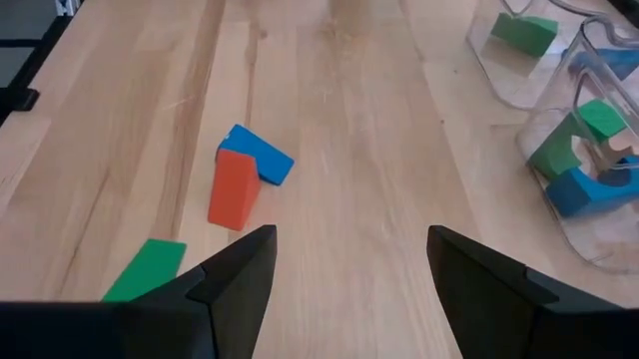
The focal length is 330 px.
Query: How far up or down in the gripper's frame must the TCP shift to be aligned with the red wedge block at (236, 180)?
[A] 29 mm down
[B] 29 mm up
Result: [A] 29 mm down
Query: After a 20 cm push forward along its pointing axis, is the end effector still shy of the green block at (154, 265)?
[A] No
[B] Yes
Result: [A] No
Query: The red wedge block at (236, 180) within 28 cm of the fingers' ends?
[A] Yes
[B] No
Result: [A] Yes
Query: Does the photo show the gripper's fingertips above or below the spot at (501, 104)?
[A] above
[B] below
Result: [B] below
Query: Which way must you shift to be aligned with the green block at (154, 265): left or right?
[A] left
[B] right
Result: [A] left
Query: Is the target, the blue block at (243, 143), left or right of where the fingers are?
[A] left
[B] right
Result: [A] left
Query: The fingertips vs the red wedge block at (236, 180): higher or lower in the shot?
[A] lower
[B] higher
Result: [A] lower
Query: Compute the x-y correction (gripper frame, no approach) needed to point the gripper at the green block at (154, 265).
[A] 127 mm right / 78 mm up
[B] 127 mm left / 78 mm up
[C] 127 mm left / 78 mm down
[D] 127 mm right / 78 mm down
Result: [C] 127 mm left / 78 mm down
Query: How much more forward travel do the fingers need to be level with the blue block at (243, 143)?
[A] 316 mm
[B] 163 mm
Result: [B] 163 mm
